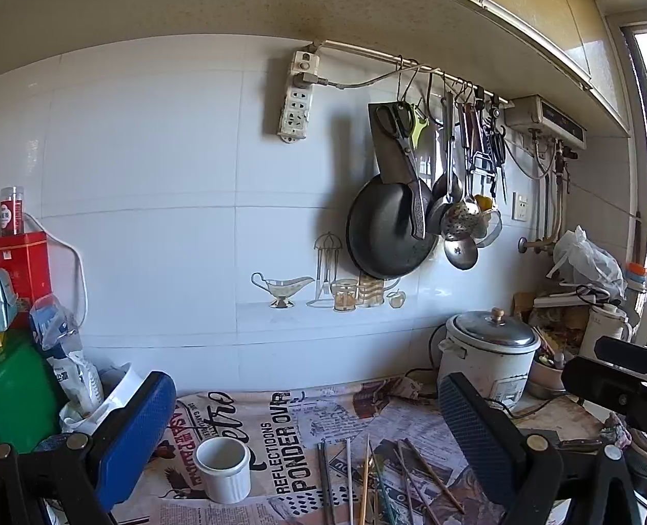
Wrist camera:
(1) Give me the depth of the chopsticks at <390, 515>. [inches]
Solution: Depth: 14.8 in.
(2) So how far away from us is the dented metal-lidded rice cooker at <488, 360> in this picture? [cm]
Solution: Roughly 59.7 cm.
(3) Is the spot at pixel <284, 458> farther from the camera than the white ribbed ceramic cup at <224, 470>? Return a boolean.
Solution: true
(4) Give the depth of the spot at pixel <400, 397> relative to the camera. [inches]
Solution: The spot at pixel <400, 397> sits about 29.2 in away.
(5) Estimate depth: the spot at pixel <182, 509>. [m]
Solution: It's about 0.348 m away.
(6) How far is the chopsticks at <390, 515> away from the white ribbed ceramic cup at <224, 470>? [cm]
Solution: Around 27.5 cm, point to point.
